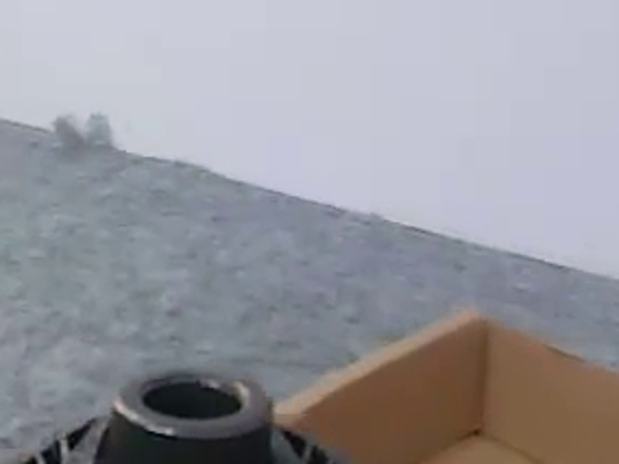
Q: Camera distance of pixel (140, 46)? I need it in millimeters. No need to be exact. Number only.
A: 508
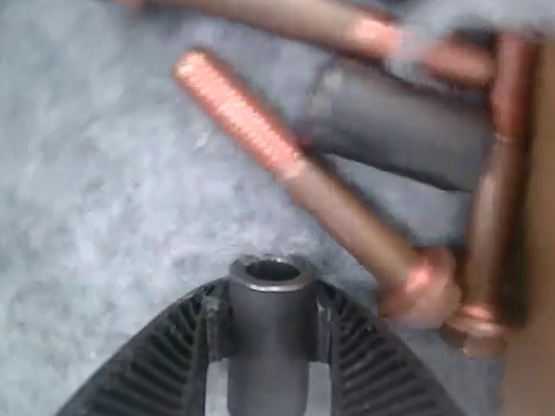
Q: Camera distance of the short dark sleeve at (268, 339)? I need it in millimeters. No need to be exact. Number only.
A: 111
